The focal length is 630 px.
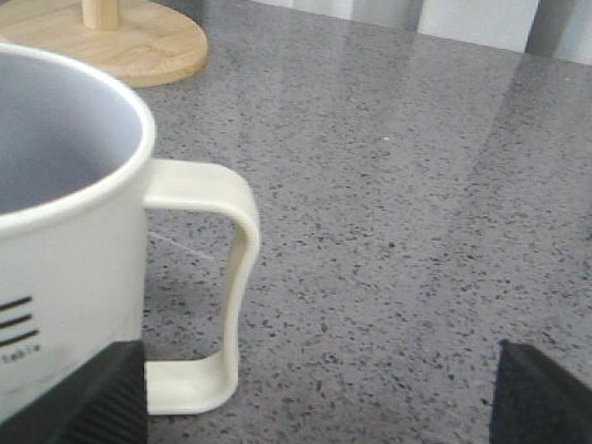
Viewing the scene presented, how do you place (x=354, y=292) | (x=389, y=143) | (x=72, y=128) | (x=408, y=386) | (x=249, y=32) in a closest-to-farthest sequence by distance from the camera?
(x=72, y=128) → (x=408, y=386) → (x=354, y=292) → (x=389, y=143) → (x=249, y=32)

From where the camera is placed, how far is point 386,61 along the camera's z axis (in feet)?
1.551

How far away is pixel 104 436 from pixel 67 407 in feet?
0.034

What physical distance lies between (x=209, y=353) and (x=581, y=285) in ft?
0.559

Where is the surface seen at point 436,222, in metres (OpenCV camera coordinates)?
(0.069, 0.000, 0.303)

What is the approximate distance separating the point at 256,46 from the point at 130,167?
350mm

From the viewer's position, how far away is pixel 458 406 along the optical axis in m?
0.212

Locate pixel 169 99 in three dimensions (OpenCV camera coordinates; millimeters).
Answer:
(-72, -70, 369)

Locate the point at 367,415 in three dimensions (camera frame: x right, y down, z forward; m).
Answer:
(0.023, 0.063, 0.203)

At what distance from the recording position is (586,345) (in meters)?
0.245

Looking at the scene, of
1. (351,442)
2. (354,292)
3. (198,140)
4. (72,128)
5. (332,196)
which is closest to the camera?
(72,128)

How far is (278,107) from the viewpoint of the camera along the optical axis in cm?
38.3

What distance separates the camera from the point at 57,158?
0.578 feet

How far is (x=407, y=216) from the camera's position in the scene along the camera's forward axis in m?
0.304

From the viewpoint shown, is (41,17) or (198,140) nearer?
(198,140)

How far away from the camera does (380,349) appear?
0.229m

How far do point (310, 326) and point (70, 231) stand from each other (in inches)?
5.13

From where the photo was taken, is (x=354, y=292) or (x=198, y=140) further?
(x=198, y=140)

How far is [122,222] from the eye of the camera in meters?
0.131

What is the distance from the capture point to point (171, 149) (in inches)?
12.76

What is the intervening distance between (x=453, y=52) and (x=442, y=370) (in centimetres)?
35.3

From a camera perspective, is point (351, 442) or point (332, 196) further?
point (332, 196)

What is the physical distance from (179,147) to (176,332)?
131 millimetres
